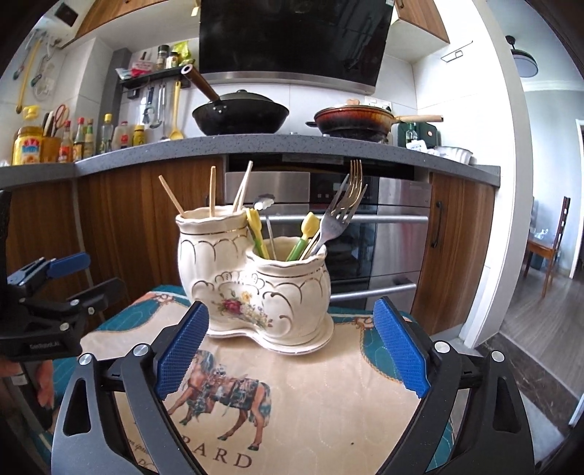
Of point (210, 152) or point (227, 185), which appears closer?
point (210, 152)

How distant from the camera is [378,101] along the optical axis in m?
1.008

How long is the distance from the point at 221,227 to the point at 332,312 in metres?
0.199

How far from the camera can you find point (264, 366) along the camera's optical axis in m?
0.211

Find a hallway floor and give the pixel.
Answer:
[540,314]

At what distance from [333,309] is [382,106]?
3.896 ft

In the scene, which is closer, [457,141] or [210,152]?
[210,152]

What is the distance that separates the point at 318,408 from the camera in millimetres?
159

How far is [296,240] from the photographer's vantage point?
259mm

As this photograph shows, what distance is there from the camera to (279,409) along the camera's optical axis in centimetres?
15.8

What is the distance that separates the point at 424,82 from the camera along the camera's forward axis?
2.990 feet

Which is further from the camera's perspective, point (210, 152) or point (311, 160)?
point (311, 160)

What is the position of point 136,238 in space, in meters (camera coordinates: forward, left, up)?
(0.483, 0.405, 0.008)

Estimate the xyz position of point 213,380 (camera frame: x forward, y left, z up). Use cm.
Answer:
(18.6, 8.0, -14.1)

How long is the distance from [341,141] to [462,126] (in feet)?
2.724

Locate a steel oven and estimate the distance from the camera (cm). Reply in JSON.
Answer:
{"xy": [383, 234], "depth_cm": 59.4}

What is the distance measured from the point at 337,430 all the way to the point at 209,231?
21.4 centimetres

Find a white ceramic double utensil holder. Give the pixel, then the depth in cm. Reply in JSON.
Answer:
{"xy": [255, 281], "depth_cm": 20.5}

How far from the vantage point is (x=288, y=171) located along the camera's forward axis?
0.526 metres

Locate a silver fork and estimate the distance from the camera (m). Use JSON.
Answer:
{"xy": [337, 216], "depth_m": 0.205}

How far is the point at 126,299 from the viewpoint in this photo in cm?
52.0

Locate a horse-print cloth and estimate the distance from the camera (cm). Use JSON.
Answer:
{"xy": [310, 395], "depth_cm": 17.4}
